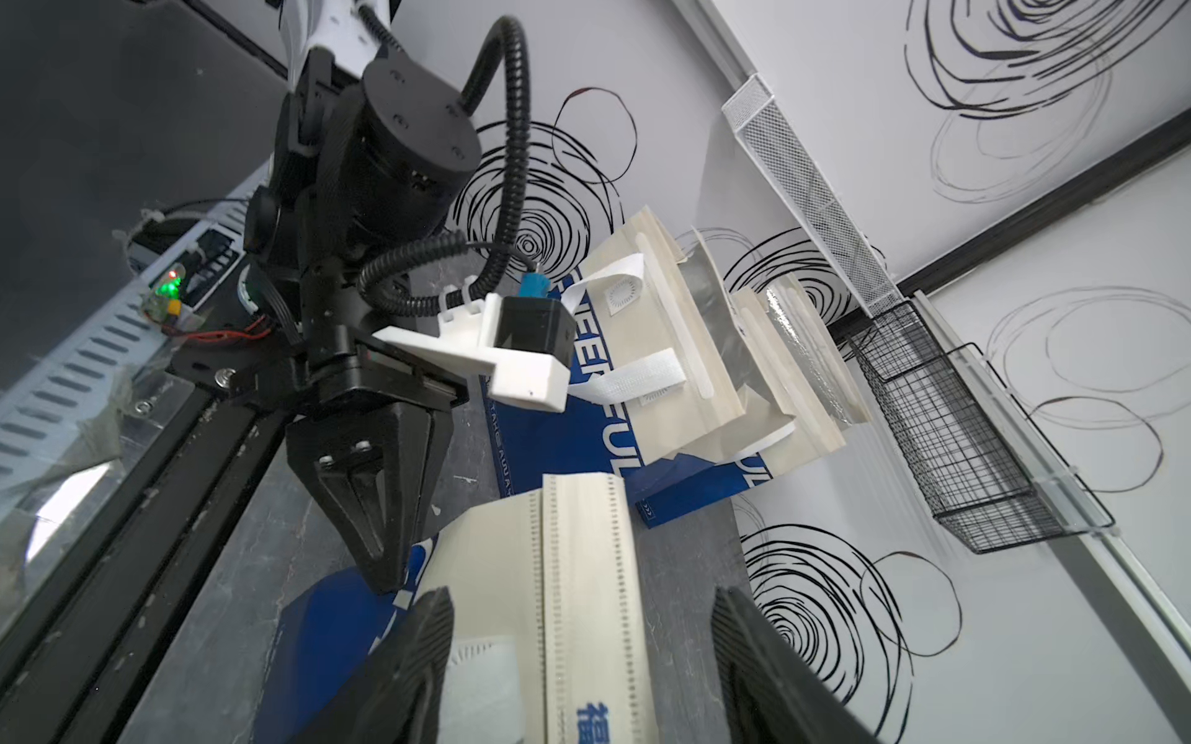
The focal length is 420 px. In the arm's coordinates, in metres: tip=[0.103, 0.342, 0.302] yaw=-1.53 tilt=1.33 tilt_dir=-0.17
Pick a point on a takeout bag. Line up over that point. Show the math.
Takeout bag: pixel (567, 581)
Going straight down, the gripper lands at: (269, 733)
Offset right in the image ≈ 0.023 m
Offset up in the image ≈ 0.020 m
Image right, in the arm's axes = (cos(yaw), sin(yaw)) = (cos(-1.53), sin(-1.53)) = (0.041, -0.999)
Image up, in the arm's axes = (-sin(yaw), cos(yaw)) = (0.999, 0.041)
Move = offset right × image right + offset up × image up = 0.023 × (0.041, -0.999) + 0.020 × (0.999, 0.041) = (0.021, -0.022) m
New position = tip + move = (0.103, 0.342) + (0.021, -0.022) = (0.124, 0.320) m
Distance to move = √(0.021² + (-0.022)²) = 0.030 m
Already lined up (within 0.02 m)? 0.030 ≥ 0.02, so no
